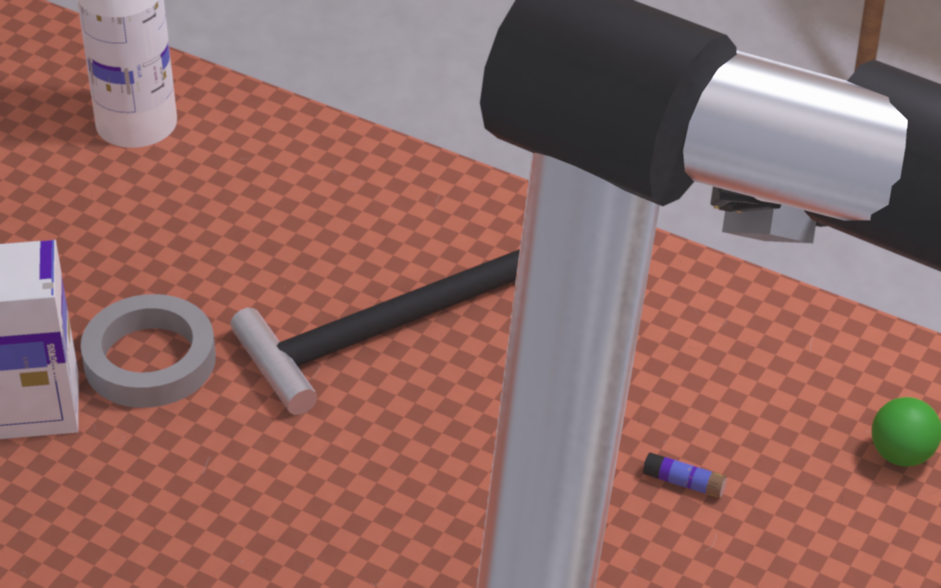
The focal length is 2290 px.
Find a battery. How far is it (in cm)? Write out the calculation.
Pixel: (684, 475)
Opposite edges: (644, 462), (725, 487)
Apparent span = sqrt((725 - 644)^2 + (487 - 462)^2) = 85 px
True span: about 6.8 cm
Distance from the camera = focal length * true span / apparent span = 2290 * 6.8 / 85 = 183.2 cm
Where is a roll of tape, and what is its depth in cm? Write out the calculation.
Pixel: (154, 382)
Opposite edges: (83, 361), (213, 340)
Apparent span = sqrt((213 - 83)^2 + (361 - 340)^2) = 132 px
True span: about 10.9 cm
Distance from the camera = focal length * true span / apparent span = 2290 * 10.9 / 132 = 189.1 cm
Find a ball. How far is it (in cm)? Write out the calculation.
Pixel: (906, 431)
Opposite edges: (906, 397), (906, 466)
Apparent span = 466 - 397 = 69 px
True span: about 5.5 cm
Distance from the camera = focal length * true span / apparent span = 2290 * 5.5 / 69 = 182.5 cm
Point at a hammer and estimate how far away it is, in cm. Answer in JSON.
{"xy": [357, 327], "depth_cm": 192.3}
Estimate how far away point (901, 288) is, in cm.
305.8
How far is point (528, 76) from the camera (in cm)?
116.4
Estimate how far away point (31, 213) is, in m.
2.06
